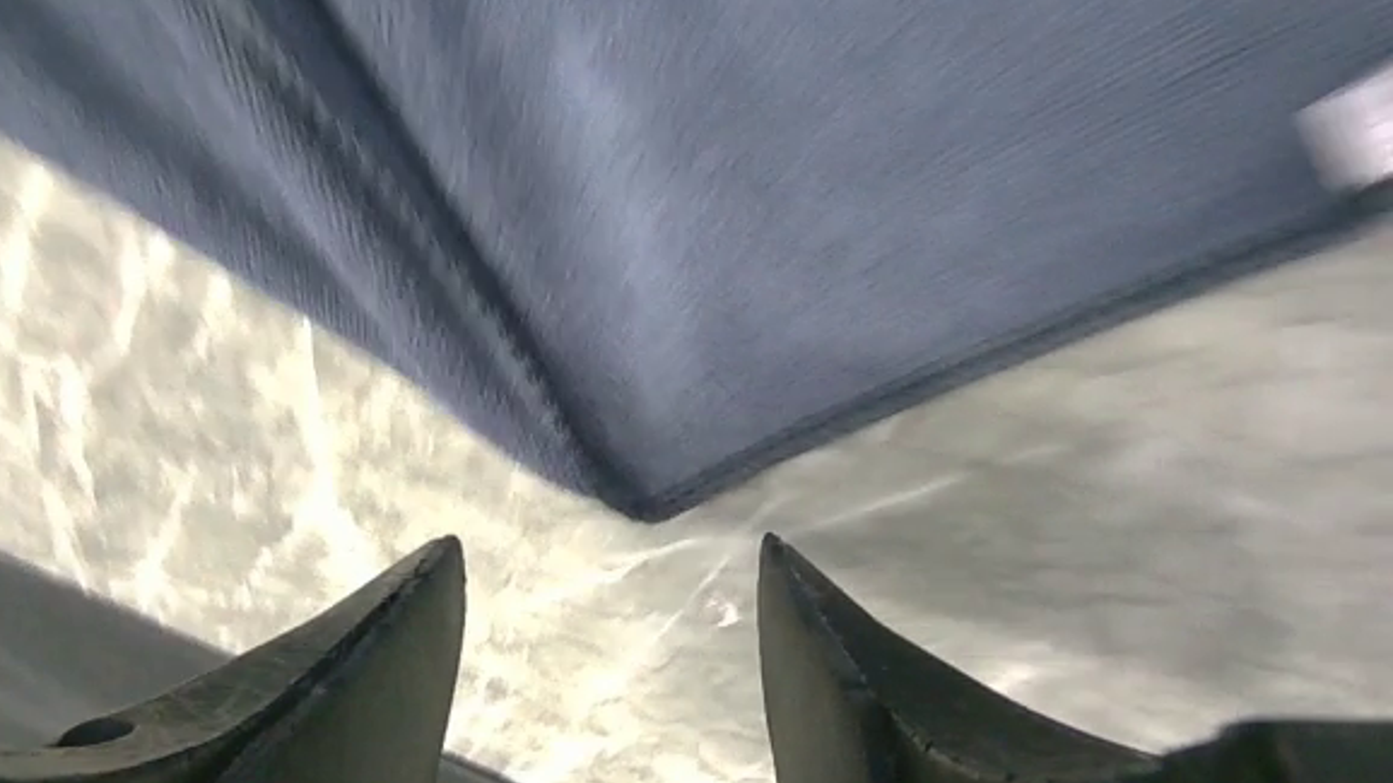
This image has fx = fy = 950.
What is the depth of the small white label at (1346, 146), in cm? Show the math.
Physical size ≈ 1.2 cm
Edges: (1346, 87), (1346, 189)
Apparent size = 189 − 87 = 102 px
Distance from the camera = focal length × physical size ÷ apparent size = 950 × 1.2 ÷ 102 = 11.2 cm
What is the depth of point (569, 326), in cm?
16.6
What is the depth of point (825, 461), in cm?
16.2
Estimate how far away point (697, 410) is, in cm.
16.6
